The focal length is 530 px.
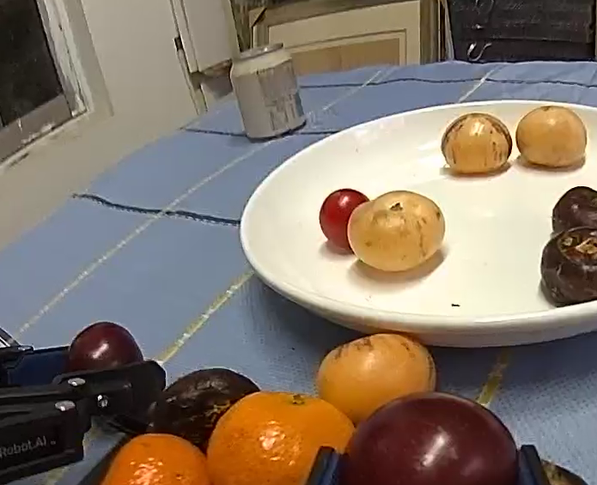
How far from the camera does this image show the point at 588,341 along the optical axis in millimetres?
186

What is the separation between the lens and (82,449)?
154mm

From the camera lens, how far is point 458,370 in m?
0.195

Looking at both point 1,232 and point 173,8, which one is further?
point 173,8

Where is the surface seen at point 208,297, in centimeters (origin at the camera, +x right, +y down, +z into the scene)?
(-5.2, 3.0, 30.0)

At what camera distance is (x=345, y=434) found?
0.146m

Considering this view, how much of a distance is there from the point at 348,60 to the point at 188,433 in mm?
1424

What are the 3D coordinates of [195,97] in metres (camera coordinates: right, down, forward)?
(-0.340, -0.462, 1.624)

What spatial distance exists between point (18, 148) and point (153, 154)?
976mm

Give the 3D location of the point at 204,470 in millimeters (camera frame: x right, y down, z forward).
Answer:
(-32, 69, 153)

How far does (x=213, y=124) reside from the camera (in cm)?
63.7

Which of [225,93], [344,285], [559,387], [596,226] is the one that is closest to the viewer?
[559,387]

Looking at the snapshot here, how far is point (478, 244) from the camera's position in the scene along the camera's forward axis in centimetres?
25.5

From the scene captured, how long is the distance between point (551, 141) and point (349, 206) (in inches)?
5.45

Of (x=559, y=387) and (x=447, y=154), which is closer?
(x=559, y=387)

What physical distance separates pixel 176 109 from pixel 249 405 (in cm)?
155.2

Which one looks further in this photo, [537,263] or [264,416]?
[537,263]

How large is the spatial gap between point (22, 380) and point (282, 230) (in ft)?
0.512

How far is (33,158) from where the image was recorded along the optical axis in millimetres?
1298

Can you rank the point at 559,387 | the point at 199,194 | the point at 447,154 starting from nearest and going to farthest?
1. the point at 559,387
2. the point at 447,154
3. the point at 199,194

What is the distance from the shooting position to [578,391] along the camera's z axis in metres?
0.167

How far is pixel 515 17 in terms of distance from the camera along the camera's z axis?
1226 mm

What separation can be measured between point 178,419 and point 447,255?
0.495 ft
